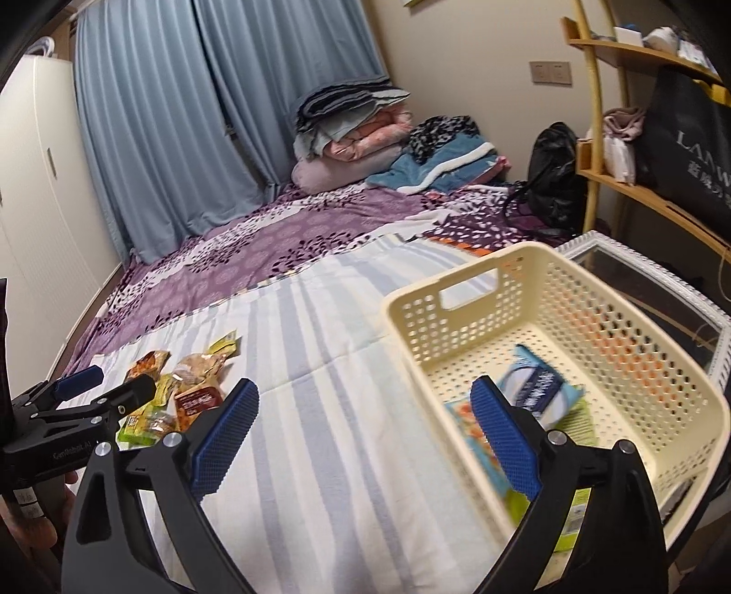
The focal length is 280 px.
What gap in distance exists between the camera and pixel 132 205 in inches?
43.48

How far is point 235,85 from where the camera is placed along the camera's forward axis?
1020 mm

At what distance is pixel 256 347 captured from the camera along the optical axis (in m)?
0.41

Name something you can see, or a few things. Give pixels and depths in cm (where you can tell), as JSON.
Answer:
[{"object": "orange packet", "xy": [470, 425]}, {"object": "blue-and-white packet", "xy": [541, 389], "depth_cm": 16.1}, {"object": "basket", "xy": [539, 283], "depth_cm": 27.2}]

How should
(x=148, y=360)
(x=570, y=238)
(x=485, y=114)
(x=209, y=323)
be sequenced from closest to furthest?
(x=148, y=360), (x=209, y=323), (x=570, y=238), (x=485, y=114)

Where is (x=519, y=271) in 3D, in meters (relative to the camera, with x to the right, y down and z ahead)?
(0.168, -0.032, 0.272)

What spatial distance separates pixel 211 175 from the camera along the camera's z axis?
124.4 cm

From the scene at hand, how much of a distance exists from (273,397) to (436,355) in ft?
0.66

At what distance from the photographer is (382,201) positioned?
1.06 m

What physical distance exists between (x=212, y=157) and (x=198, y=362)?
1.34 metres

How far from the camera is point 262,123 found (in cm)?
125.0

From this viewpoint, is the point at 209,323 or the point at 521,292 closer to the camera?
the point at 521,292

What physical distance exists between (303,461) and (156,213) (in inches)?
62.24

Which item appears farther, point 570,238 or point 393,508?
point 570,238

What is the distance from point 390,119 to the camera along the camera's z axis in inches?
45.97

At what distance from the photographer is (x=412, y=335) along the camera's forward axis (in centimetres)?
26.9

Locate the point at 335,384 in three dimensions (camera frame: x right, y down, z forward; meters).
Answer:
(-0.034, 0.096, 0.313)

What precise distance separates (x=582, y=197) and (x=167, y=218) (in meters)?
1.83
